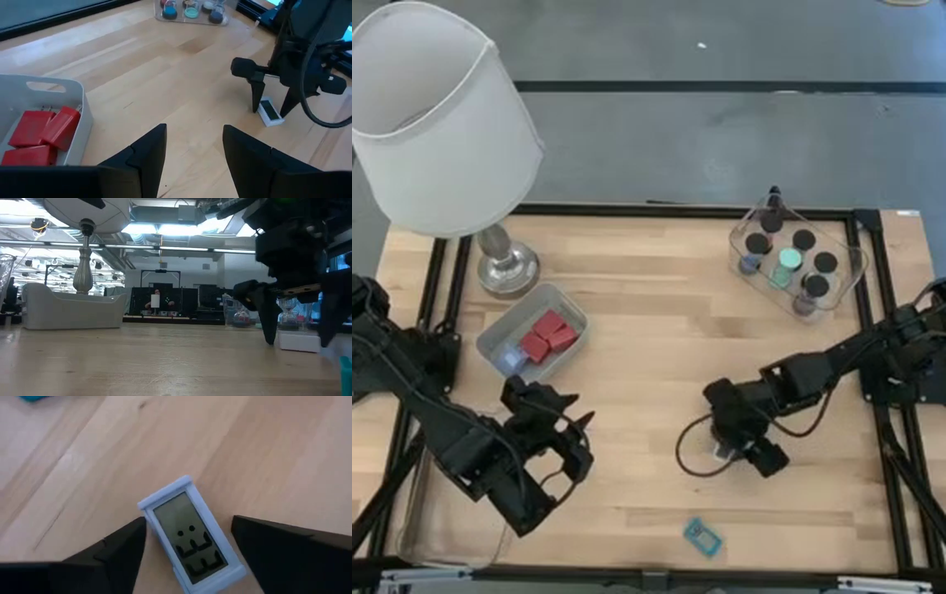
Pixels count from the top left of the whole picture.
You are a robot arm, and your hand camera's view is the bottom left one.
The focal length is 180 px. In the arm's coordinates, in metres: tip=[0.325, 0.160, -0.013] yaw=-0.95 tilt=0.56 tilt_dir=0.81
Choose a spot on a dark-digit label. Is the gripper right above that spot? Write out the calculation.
Dark-digit label: at (189, 539)
Going straight down, the gripper lands at: (192, 525)
Offset right in the picture ≈ -0.002 m
Offset up in the picture ≈ -0.007 m
Picture right, in the arm's axes = (cos(yaw), sin(yaw)) = (cos(-0.95), sin(-0.95)) = (0.582, -0.813)
Picture up, in the arm's axes = (-sin(yaw), cos(yaw)) = (0.813, 0.582)
Move = offset right · picture right + offset up · picture up = -0.002 · (0.582, -0.813) + (-0.007) · (0.813, 0.582) = (-0.007, -0.002) m
New position = tip + move = (0.325, 0.160) + (-0.007, -0.002) = (0.318, 0.158) m
Length of the move = √((-0.007)² + (-0.002)²) = 0.007 m
Lined up (within 0.02 m)? 0.007 < 0.02, so yes
